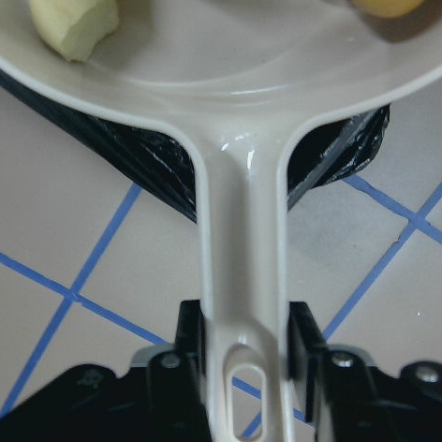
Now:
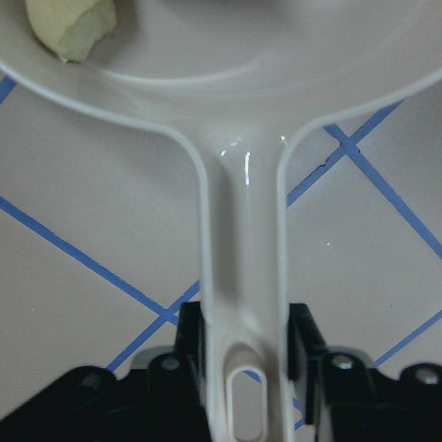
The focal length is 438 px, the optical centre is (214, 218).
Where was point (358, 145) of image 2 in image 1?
[426, 218]
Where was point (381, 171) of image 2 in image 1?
out of view
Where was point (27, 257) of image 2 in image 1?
hidden
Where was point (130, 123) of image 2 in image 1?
moved
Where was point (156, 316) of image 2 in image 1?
hidden
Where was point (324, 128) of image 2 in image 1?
[390, 209]
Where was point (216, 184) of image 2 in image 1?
moved
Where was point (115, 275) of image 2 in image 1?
hidden
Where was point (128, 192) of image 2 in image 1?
hidden
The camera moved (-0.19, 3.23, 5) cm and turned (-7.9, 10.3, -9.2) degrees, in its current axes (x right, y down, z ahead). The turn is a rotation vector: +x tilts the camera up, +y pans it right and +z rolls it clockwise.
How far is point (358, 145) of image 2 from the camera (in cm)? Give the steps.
In image 1: (426, 218)
Lens distortion: small
Without the rotation = (426, 218) rotated by (7.9, -10.3, 9.2) degrees = (339, 185)
Shift in y = 185 − 145 = 40 px
Pixels from centre = 185 − 218 = -33 px
Depth = (focal length × move down − pixels from centre × move ahead) / shift = (438 × 3.23 − (-33) × 5) / 40 = (1414.74 − (-165)) / 40 = 1579.74 / 40 = 39.5 cm
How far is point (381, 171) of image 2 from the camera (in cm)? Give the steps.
In image 1: out of view, so can't triangulate
Depth by eye ≈ 40.0 cm
